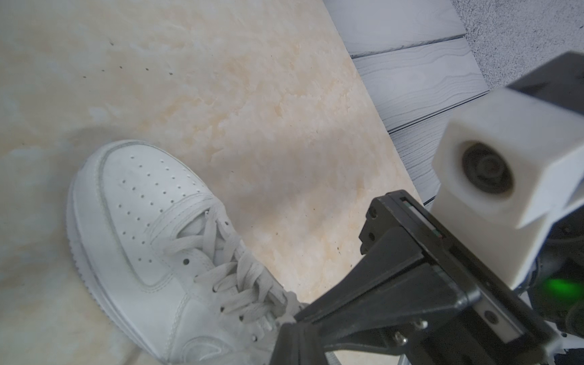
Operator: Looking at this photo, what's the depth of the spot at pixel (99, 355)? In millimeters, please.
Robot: 148 millimeters
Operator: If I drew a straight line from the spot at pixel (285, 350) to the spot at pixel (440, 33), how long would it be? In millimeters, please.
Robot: 677 millimeters
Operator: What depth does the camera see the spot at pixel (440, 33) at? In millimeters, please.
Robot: 535 millimeters
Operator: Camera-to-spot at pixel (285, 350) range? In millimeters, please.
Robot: 71 millimeters
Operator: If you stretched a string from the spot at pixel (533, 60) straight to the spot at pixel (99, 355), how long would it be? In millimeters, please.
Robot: 783 millimeters
